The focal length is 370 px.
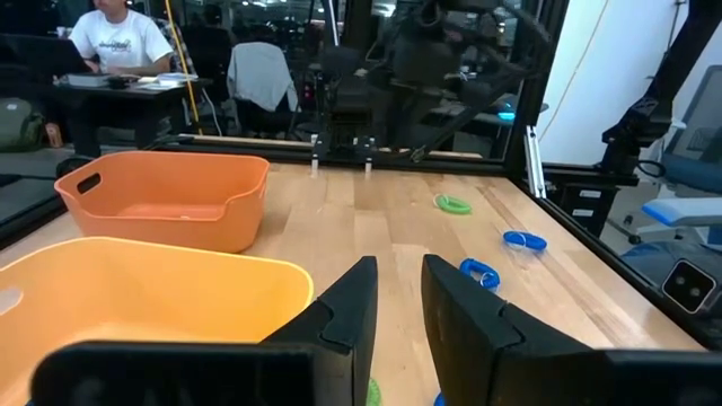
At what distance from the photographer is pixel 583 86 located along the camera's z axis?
282.7 centimetres

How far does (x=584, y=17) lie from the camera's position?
264.1cm

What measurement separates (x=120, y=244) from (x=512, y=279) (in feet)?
1.277

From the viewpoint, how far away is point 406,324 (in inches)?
13.26

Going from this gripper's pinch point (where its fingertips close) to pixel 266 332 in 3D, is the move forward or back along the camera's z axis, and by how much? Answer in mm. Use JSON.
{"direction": "forward", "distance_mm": 170}

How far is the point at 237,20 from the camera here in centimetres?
269.6

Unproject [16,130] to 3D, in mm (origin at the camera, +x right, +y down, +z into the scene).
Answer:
(-2737, -602, 2846)

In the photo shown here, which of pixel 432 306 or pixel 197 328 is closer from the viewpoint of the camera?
pixel 432 306

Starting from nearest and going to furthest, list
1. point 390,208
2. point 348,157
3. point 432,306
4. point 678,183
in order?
point 432,306, point 390,208, point 348,157, point 678,183

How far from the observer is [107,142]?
2115 millimetres

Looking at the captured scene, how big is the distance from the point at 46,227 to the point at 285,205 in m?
0.296

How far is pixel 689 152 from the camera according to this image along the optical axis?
7.689ft

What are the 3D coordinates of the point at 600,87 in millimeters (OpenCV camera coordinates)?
(1854, -935, 2834)

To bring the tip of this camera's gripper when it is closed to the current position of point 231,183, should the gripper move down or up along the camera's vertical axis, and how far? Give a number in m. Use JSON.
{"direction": "up", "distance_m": 0.052}

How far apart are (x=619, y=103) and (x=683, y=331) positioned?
10.497 ft

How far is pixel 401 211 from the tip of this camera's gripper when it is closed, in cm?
47.0

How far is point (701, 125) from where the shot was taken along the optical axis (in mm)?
2285

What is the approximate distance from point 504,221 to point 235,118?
2402mm

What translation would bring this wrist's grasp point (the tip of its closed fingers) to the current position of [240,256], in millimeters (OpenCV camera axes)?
(-100, 17, 157)

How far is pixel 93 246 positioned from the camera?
0.908 feet

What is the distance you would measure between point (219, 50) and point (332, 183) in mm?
2292

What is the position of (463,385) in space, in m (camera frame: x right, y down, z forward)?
(0.020, 0.036, 0.072)

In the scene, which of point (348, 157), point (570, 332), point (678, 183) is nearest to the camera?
point (570, 332)

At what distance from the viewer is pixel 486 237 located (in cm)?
51.5

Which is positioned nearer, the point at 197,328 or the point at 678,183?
the point at 197,328

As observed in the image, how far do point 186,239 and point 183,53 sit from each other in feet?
7.234

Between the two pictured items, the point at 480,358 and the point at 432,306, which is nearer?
the point at 480,358
